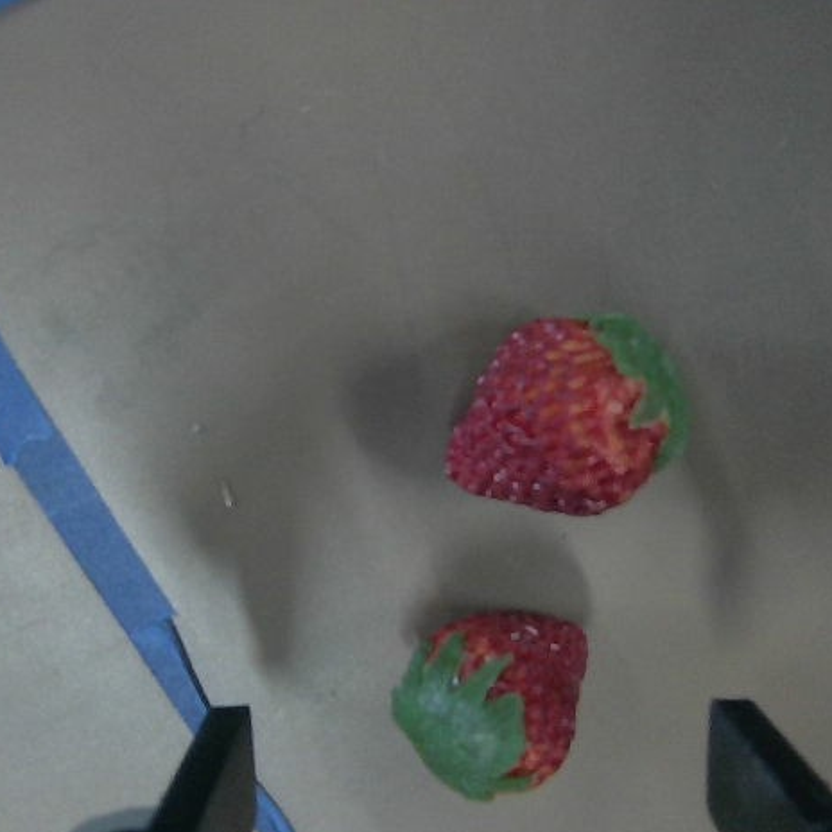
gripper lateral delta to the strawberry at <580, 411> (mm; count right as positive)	13
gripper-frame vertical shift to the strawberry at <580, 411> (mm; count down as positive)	-64
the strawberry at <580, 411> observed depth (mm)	123
